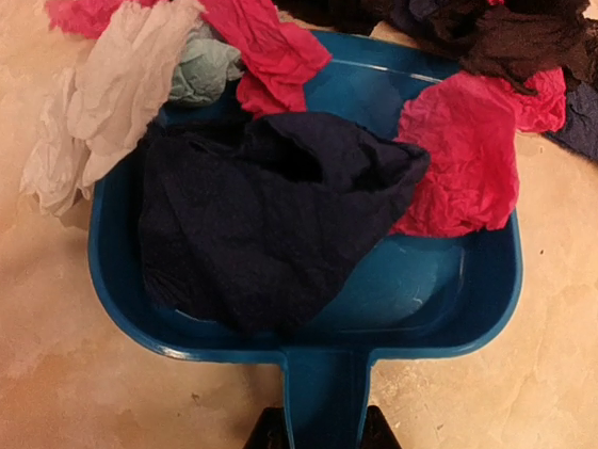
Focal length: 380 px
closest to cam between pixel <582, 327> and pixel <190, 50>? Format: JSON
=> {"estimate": "pixel <190, 50>"}
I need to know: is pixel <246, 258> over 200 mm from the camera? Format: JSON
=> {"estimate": false}
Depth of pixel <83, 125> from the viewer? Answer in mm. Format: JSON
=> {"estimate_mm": 72}
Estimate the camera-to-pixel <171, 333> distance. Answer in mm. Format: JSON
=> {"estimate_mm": 87}
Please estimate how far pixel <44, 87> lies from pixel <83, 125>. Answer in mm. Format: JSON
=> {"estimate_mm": 65}
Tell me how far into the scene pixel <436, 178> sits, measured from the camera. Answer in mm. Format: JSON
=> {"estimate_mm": 95}
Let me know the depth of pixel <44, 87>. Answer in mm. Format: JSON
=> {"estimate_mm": 109}
